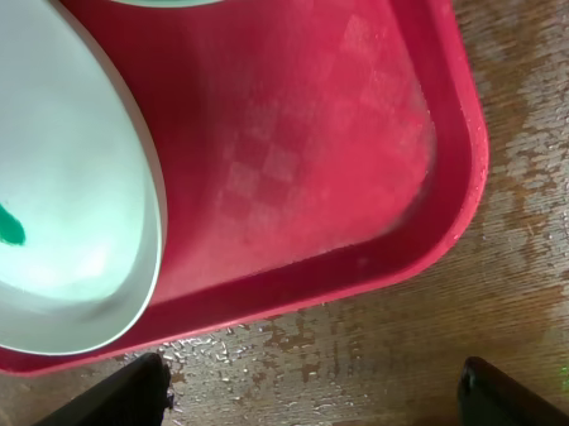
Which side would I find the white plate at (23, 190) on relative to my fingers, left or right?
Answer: left
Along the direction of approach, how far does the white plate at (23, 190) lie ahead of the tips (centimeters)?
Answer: about 10.4cm
